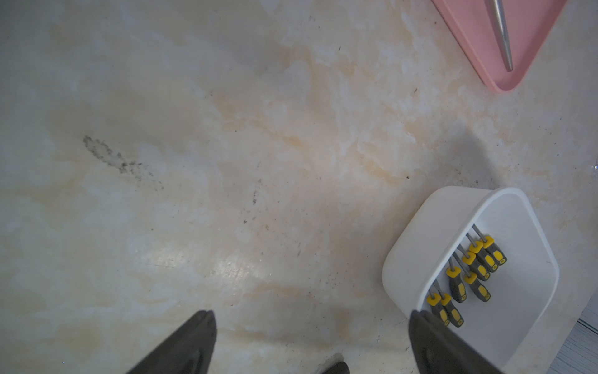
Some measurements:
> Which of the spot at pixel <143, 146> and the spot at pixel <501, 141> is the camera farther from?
The spot at pixel <501, 141> is farther.
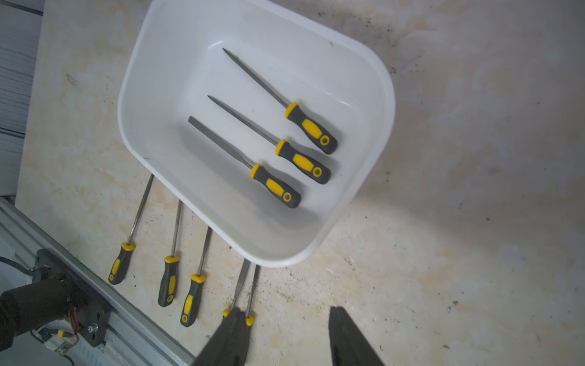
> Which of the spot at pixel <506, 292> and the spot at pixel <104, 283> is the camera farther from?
The spot at pixel <104, 283> is farther.
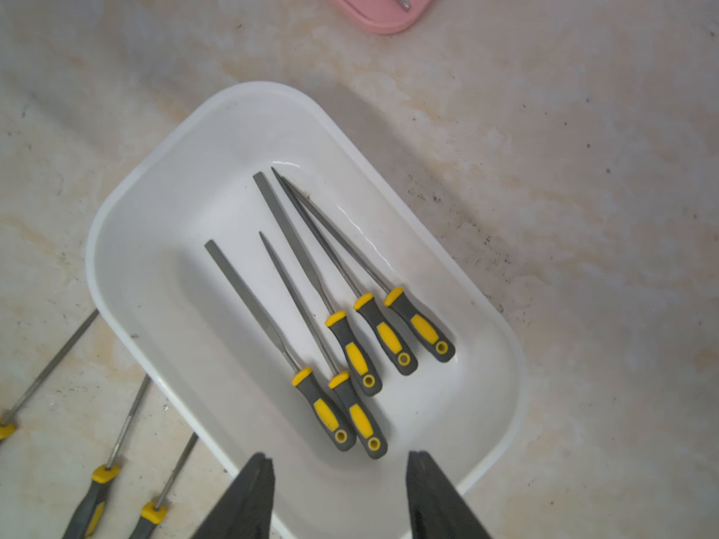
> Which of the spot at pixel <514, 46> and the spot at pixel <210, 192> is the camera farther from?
The spot at pixel <514, 46> is farther.
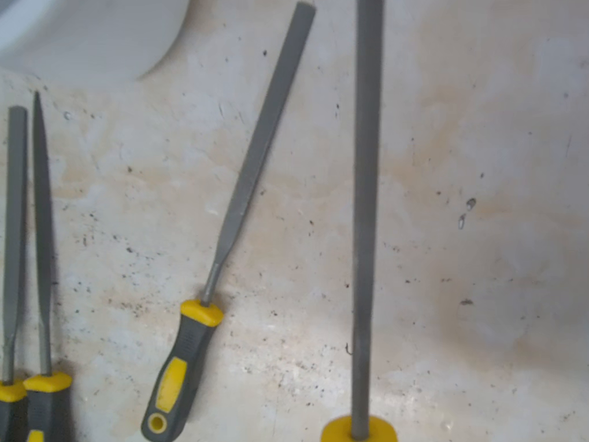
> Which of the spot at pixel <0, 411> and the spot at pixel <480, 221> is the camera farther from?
The spot at pixel <0, 411> is farther.
